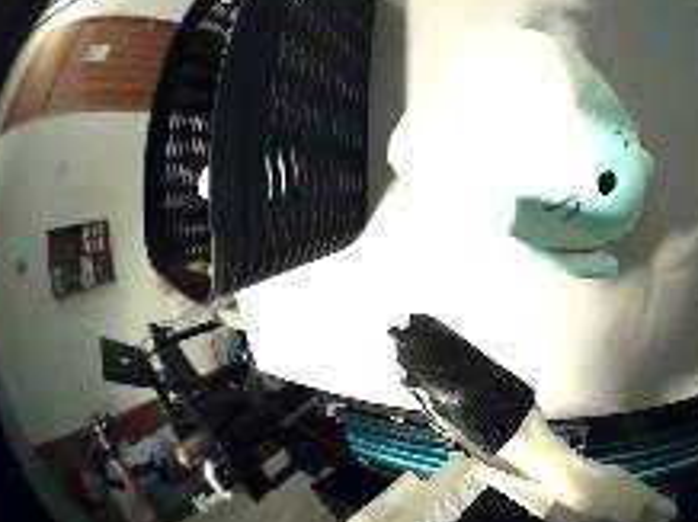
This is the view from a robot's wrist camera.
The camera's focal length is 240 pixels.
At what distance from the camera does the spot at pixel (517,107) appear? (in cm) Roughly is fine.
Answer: 7 centimetres
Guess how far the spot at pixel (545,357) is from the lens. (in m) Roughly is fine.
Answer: 0.13 metres
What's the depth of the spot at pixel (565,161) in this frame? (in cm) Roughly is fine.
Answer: 6 centimetres
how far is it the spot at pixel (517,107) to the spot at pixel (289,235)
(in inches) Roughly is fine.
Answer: 5 inches
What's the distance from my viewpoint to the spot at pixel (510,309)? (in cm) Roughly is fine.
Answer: 15 centimetres
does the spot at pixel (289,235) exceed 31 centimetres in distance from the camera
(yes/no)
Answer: no
